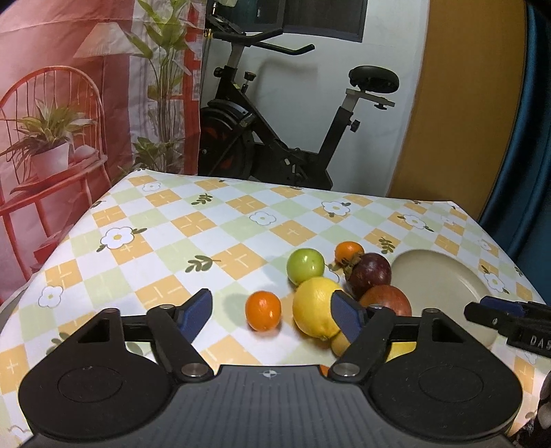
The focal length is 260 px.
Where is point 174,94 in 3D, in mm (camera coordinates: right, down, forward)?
(-400, -572, 902)

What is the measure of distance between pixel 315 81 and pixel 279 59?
24.2 centimetres

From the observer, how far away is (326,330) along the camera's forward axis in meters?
0.227

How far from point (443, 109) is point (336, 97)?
740 mm

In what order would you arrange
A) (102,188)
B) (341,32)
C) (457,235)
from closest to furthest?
1. (457,235)
2. (102,188)
3. (341,32)

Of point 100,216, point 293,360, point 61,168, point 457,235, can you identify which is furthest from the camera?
point 61,168

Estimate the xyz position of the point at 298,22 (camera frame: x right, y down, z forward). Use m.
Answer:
(0.155, -1.199, 1.104)

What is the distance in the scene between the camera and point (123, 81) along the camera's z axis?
26.22 inches

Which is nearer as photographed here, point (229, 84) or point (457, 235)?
point (457, 235)

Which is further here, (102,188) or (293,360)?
(102,188)

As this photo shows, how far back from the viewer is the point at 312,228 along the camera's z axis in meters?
0.425

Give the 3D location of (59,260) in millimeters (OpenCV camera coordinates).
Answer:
(-311, 41, 282)

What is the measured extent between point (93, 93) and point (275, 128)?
3.270 feet

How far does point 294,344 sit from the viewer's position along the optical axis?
0.808 ft

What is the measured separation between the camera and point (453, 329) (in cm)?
7.0

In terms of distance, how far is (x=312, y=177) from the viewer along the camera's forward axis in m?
1.145

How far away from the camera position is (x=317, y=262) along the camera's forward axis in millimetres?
297

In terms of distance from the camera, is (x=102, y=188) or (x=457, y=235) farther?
(x=102, y=188)

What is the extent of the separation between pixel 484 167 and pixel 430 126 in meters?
0.206

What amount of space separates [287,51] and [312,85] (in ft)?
0.737

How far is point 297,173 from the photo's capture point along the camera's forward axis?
3.791 ft

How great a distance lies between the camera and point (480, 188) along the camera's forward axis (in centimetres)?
56.8

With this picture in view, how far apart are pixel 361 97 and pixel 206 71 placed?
3.254 feet
